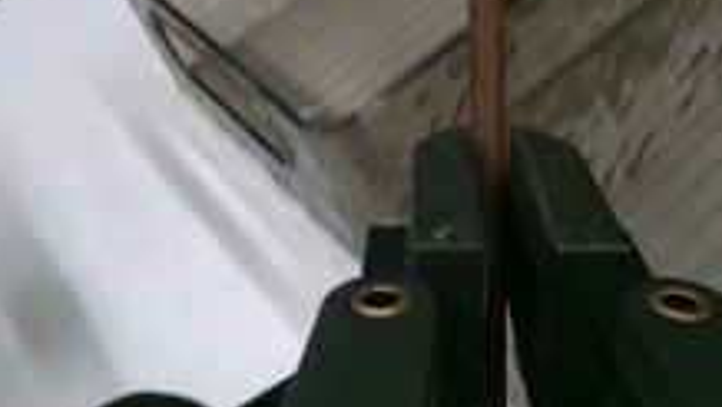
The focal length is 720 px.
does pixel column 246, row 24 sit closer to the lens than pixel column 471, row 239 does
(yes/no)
No.
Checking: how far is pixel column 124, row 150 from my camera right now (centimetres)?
30.9 cm.
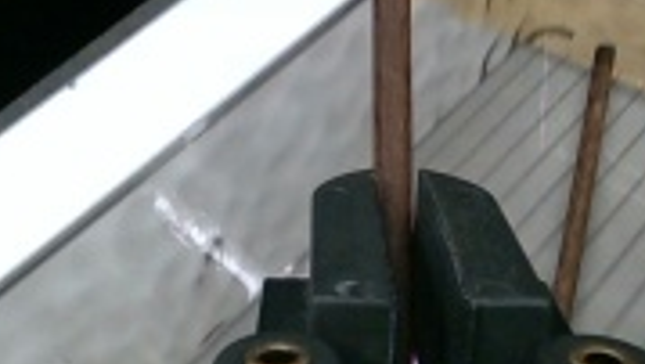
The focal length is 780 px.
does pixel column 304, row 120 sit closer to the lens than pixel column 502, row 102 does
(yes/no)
Yes.
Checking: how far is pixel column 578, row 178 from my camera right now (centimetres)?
25.2 cm.
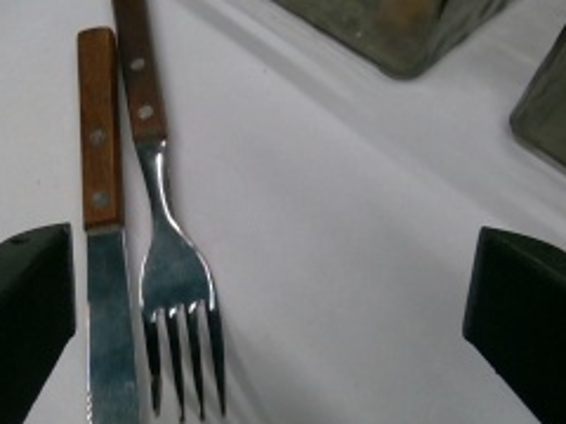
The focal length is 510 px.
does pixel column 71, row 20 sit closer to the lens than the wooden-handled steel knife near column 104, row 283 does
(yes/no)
No.
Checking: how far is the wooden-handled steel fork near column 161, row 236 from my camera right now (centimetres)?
17.1 cm.
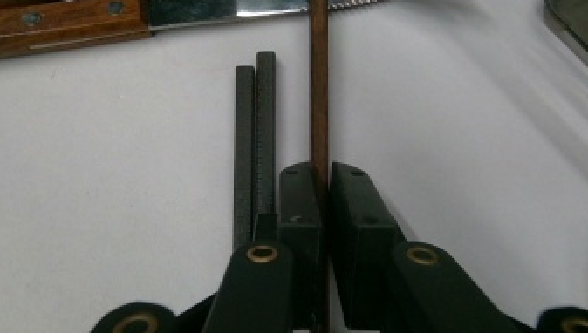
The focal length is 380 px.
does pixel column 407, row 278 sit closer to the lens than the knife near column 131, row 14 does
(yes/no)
Yes.
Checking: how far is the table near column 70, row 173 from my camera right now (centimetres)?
11.4 cm.
